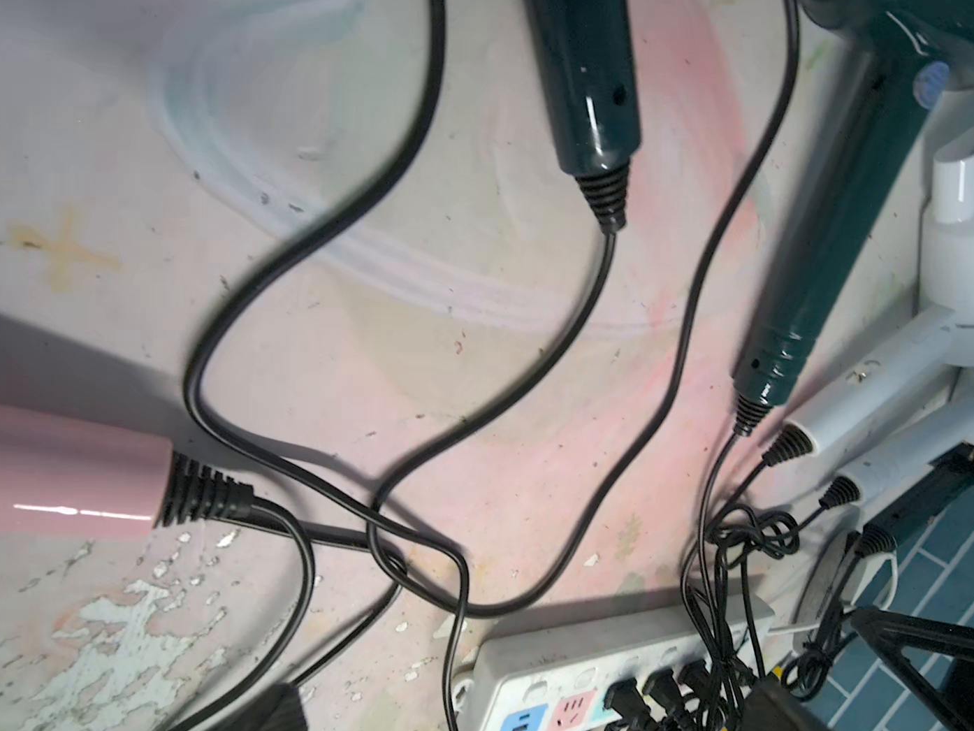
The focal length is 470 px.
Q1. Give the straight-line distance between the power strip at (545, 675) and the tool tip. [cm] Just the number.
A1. 21.8

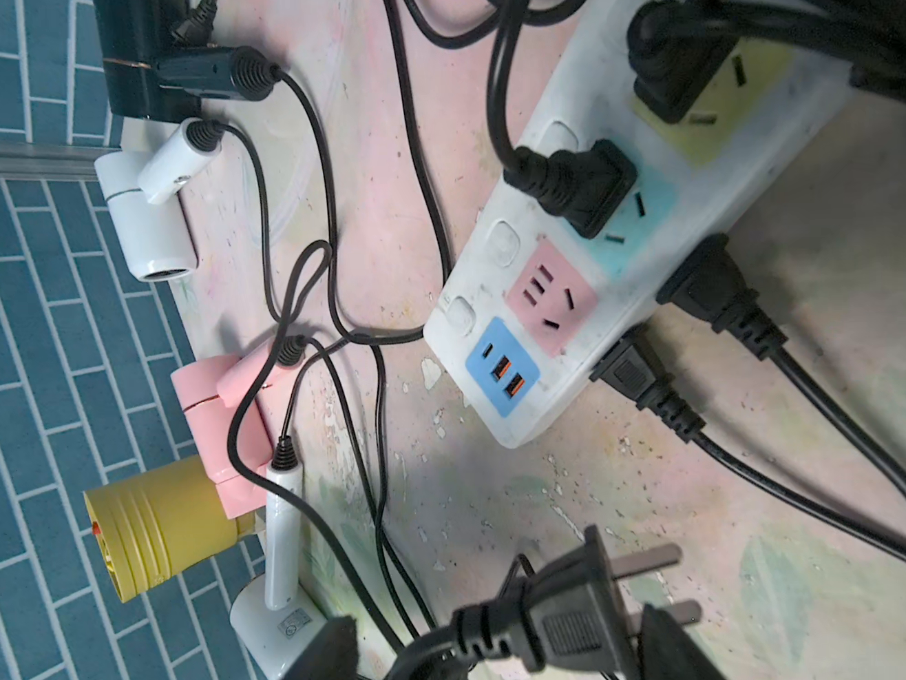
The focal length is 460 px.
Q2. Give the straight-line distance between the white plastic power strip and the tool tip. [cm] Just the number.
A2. 12.6

